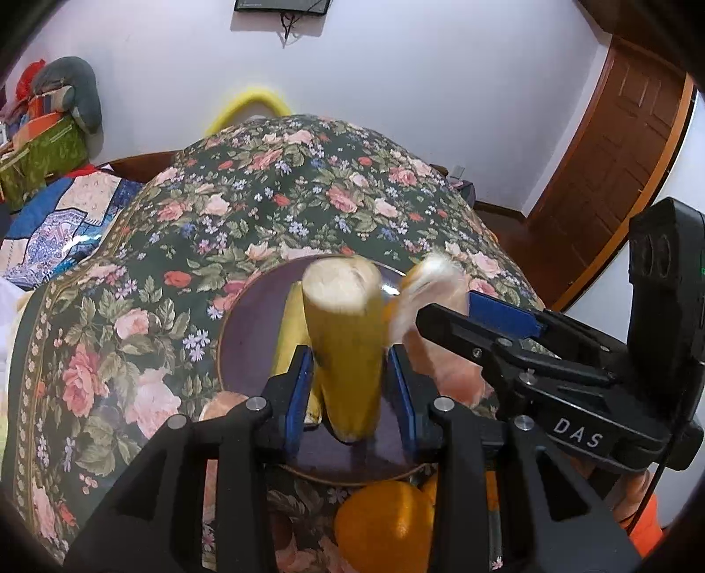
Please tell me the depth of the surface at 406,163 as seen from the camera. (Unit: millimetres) 507 millimetres
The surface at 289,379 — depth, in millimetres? 93 millimetres
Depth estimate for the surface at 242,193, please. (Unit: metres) 0.338 metres
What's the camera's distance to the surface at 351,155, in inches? 17.8 inches
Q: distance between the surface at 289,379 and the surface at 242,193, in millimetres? 321 millimetres
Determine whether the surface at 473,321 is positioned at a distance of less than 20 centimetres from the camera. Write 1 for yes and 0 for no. 1
